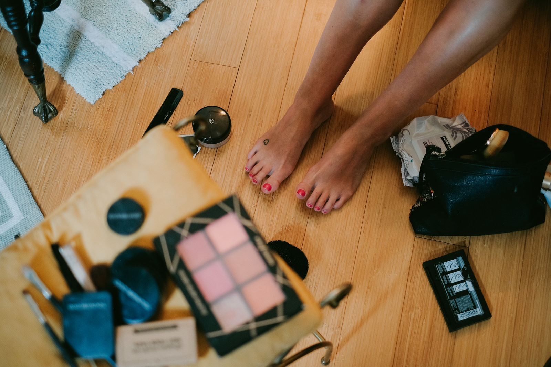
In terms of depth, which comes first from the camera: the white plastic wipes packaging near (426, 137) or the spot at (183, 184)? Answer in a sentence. Of the white plastic wipes packaging near (426, 137) and the spot at (183, 184), the camera is closer to the spot at (183, 184).
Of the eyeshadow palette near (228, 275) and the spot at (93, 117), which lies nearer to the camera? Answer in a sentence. Of the eyeshadow palette near (228, 275) and the spot at (93, 117), the lower depth value goes to the eyeshadow palette near (228, 275).
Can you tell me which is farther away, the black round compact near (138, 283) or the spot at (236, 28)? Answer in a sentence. In terms of distance to the camera, between the black round compact near (138, 283) and the spot at (236, 28) the larger belongs to the spot at (236, 28).
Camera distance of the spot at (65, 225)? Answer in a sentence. The estimated depth of the spot at (65, 225) from the camera is 492 millimeters.
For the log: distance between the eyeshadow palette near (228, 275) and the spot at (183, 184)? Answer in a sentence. In the real scene, the eyeshadow palette near (228, 275) and the spot at (183, 184) are separated by 123 millimeters, point to point.
